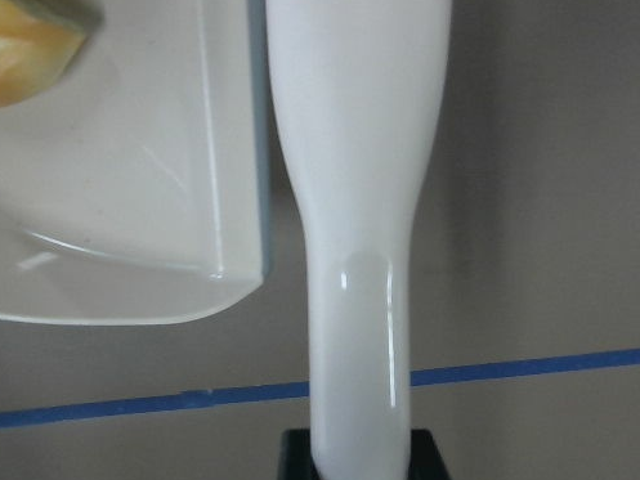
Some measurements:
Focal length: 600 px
Between the surface at (28, 142) and the surface at (282, 448), what's the distance (cm)? Number only.
=> 21
Distance of the surface at (272, 162) from the lens (cm)? Number only.
=> 29
Compare the depth of the surface at (22, 169) and the surface at (329, 215); which is closer to the camera?
=> surface at (329, 215)
Camera-to-surface at (28, 142) range (cm)? Number only.
=> 28
Which of the surface at (18, 8) and the surface at (475, 94) is at the front, depth-wise?
=> surface at (18, 8)
what depth is the surface at (282, 448) at
[cm] Number only.
=> 15
